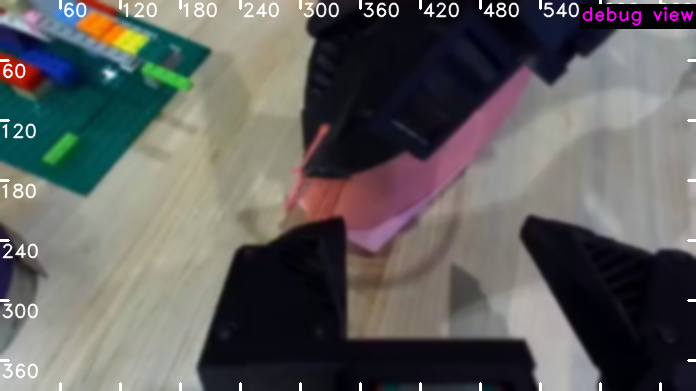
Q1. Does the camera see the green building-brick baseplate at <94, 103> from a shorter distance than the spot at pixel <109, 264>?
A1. Nope

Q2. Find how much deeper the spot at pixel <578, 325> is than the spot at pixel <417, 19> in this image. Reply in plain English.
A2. Depth difference is 0.035 meters.

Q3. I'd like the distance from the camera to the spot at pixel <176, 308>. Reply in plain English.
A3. Maybe 0.237 meters.

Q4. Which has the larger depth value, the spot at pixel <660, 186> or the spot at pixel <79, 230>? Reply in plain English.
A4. It's the spot at pixel <660, 186>.

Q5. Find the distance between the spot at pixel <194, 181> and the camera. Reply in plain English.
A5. I'd say 0.279 meters.

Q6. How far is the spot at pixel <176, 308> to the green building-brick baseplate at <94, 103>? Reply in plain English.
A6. 0.167 meters or so.

